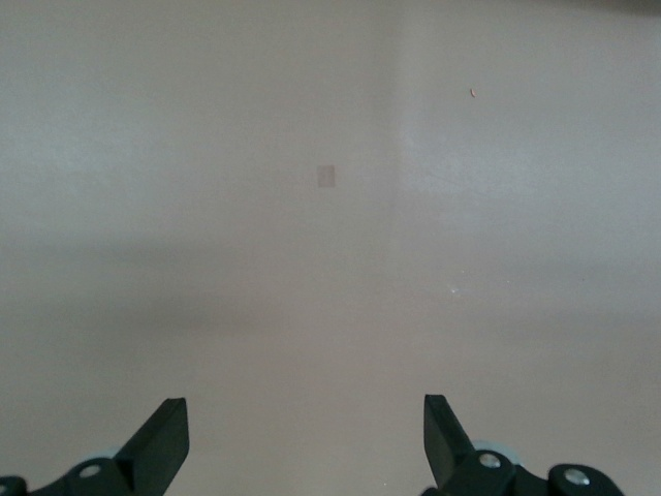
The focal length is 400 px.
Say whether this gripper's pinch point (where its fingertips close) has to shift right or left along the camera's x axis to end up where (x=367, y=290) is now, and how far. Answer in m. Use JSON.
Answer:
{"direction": "right", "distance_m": 0.058}

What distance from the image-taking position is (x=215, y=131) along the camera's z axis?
52.9 centimetres

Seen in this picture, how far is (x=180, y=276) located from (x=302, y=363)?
21.3 cm

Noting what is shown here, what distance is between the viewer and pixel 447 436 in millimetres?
118

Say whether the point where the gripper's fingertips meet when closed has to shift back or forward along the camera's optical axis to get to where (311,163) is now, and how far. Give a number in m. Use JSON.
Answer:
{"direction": "forward", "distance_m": 0.379}

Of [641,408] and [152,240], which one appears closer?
[152,240]

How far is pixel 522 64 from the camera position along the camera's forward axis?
1.770 feet

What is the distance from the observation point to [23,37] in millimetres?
499

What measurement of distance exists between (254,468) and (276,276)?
0.300 m

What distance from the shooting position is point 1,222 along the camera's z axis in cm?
52.9

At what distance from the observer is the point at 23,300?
546 millimetres

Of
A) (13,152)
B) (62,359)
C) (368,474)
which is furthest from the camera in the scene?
(368,474)

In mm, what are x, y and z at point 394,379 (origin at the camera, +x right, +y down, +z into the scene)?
(90, 190, 597)

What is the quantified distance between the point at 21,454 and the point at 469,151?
2.533 feet

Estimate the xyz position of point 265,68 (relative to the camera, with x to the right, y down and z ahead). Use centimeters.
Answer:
(-8.9, -24.0, 52.1)

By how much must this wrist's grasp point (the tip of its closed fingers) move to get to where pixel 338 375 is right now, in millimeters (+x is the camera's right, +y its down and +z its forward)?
(17, 120, 427)

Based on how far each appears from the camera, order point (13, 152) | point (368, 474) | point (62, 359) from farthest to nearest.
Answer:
1. point (368, 474)
2. point (62, 359)
3. point (13, 152)

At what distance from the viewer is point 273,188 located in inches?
21.44

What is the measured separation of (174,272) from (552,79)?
585 mm

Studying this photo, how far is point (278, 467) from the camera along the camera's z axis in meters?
0.606

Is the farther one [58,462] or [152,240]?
[58,462]

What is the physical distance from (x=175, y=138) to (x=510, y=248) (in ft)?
1.609

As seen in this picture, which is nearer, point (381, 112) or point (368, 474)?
point (381, 112)

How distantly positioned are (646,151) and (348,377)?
538 millimetres

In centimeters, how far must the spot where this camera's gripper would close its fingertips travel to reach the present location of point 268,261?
40.6

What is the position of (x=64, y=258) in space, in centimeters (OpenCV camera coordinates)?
(-36.7, 0.9, 54.1)

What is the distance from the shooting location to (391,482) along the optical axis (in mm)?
621
